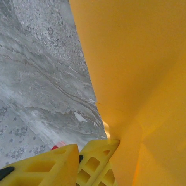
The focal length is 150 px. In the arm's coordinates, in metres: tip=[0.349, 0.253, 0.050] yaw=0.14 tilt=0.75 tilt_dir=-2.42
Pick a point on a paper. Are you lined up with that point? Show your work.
Paper: pixel (158, 78)
Spot straight below the gripper: (135, 117)
Error right in the image ≈ 0.007 m
Error up in the image ≈ 0.040 m
Image right, in the arm's axes = (cos(yaw), sin(yaw)) = (cos(0.14), sin(0.14)) = (0.990, 0.140)
Image up, in the arm's axes = (-sin(yaw), cos(yaw)) = (-0.140, 0.990)
Move = error right * image right + error up * image up = 0.007 * (0.990, 0.140) + 0.040 * (-0.140, 0.990) = (0.001, 0.041) m
New position = tip + move = (0.349, 0.253) + (0.001, 0.041) = (0.350, 0.294) m
Length of the move = sqrt(0.001^2 + 0.041^2) = 0.041 m
Lined up (within 0.02 m)? 0.041 >= 0.02, so no
